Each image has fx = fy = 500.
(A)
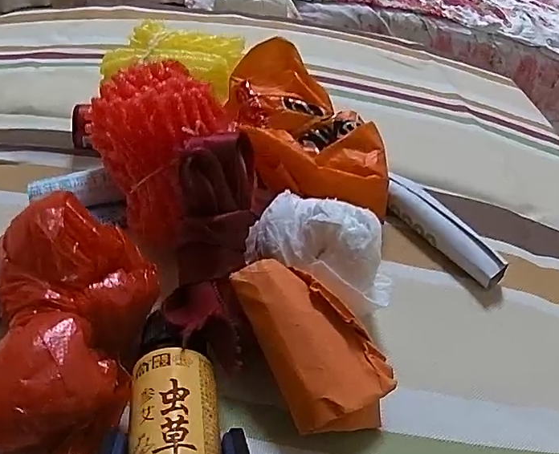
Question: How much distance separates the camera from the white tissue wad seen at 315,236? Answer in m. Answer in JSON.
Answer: {"answer_m": 0.156}

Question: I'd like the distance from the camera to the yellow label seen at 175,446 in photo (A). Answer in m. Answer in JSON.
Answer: {"answer_m": 0.094}

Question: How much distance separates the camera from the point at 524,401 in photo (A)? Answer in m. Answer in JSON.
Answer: {"answer_m": 0.158}

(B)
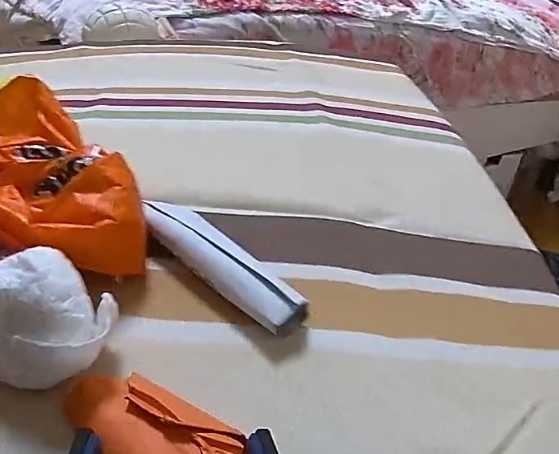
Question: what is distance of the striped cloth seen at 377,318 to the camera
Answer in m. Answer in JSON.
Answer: {"answer_m": 0.170}

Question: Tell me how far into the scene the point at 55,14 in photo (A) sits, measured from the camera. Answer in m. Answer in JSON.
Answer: {"answer_m": 0.425}

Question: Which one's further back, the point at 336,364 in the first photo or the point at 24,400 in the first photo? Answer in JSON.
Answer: {"answer": "point at 336,364 in the first photo"}

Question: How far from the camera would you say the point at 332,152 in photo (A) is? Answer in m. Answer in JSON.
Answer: {"answer_m": 0.197}

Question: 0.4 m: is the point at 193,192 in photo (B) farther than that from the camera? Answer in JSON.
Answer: {"answer": false}

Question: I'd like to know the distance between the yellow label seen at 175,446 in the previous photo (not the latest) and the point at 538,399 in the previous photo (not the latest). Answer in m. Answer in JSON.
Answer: {"answer_m": 0.138}

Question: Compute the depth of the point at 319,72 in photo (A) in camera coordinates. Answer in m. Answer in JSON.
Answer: {"answer_m": 0.350}

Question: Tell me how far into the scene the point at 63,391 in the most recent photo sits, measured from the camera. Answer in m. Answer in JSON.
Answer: {"answer_m": 0.130}

